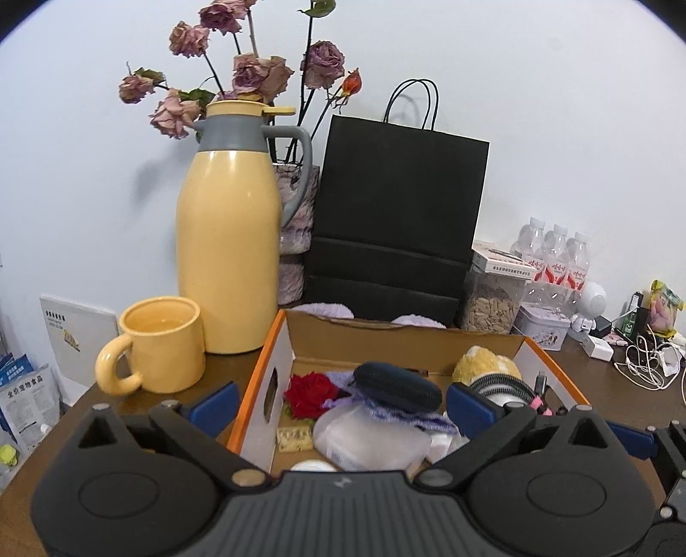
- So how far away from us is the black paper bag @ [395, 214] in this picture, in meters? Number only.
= 0.470
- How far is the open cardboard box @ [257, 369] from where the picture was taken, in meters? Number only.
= 0.252
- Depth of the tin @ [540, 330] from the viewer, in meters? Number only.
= 0.490
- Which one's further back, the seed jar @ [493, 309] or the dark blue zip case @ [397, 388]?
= seed jar
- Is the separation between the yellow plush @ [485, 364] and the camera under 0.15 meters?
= No.
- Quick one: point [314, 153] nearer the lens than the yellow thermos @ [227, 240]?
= No.
